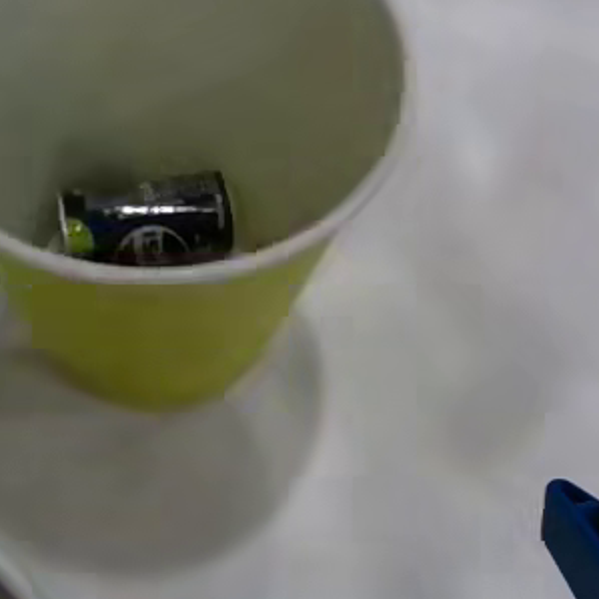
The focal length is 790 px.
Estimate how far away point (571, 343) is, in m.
0.523
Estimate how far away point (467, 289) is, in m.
0.534
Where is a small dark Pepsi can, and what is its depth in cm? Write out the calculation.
Position in the image: (185, 219)
Endpoints: (61, 235), (230, 214)
Apparent span = sqrt((230 - 61)^2 + (235 - 214)^2) = 170 px
True span: about 10.2 cm
Distance = focal length * true span / apparent span = 790 * 10.2 / 170 = 47.4 cm
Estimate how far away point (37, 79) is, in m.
0.413
